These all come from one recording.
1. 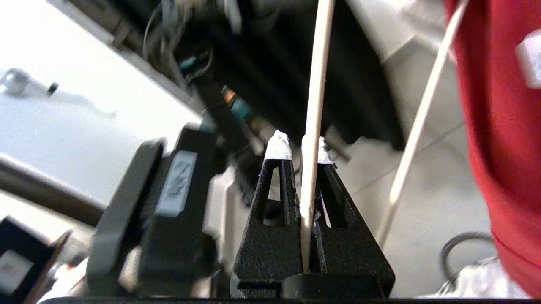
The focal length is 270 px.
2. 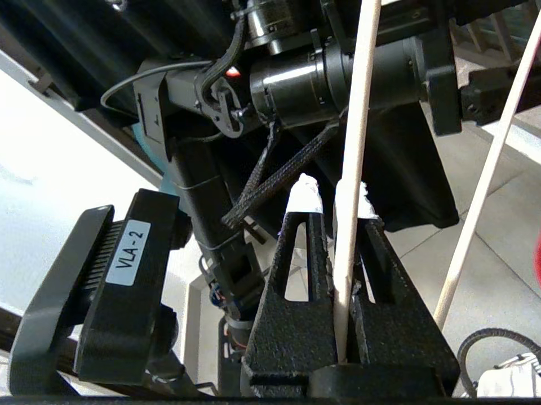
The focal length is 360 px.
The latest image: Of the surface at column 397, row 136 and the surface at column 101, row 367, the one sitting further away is the surface at column 397, row 136.
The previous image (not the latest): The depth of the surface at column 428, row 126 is 1139 mm.
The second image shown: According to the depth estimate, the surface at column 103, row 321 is 133 mm from the camera.
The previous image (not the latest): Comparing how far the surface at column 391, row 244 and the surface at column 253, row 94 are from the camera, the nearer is the surface at column 253, row 94.
